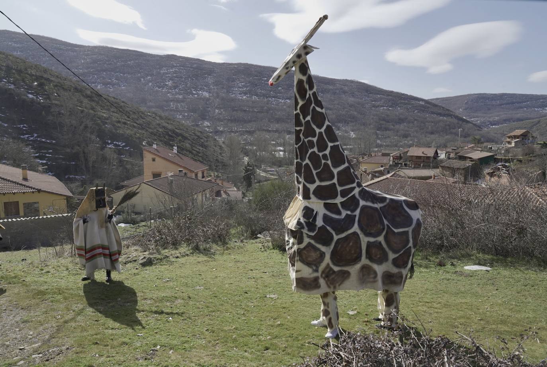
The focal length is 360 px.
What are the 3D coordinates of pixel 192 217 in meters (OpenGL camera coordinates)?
(-2.73, -1.13, -11.91)

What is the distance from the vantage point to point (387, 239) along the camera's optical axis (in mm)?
4254

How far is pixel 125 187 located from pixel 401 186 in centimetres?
2056

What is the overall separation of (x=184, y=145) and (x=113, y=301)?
129 feet

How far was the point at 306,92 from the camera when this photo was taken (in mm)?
4180

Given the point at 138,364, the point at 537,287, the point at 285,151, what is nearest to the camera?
the point at 138,364

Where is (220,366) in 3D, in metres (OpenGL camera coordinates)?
(-0.61, -2.10, -4.07)

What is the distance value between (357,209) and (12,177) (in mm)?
23832

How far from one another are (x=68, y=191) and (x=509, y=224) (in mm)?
23742

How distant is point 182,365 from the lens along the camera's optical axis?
4.06m

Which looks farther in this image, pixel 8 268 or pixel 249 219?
pixel 249 219

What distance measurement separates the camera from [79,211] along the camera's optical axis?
21.8ft

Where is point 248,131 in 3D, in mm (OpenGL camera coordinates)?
(-5528, 11453, -79000)

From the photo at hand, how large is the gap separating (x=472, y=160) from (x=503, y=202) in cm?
3616

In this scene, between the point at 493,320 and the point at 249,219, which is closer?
the point at 493,320

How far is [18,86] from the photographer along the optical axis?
130ft

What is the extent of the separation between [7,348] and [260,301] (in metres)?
3.54

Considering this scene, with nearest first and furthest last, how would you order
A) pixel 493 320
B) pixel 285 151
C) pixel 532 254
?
pixel 493 320 < pixel 532 254 < pixel 285 151

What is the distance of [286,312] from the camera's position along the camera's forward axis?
563 centimetres

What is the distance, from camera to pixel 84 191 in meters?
28.4

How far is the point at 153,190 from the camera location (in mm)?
21750

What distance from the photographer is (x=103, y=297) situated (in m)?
6.06

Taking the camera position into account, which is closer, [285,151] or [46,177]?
[46,177]
